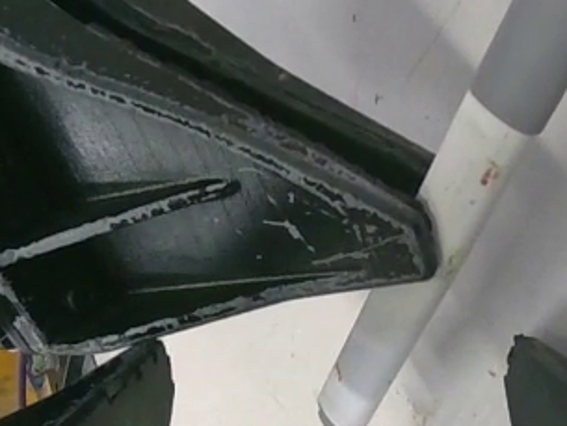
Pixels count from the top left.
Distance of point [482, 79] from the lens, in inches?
4.1 in
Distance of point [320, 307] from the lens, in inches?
8.4 in
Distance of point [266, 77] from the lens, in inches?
5.0 in
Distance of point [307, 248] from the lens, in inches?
5.0 in
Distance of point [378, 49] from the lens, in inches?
7.5 in
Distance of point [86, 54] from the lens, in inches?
4.7 in
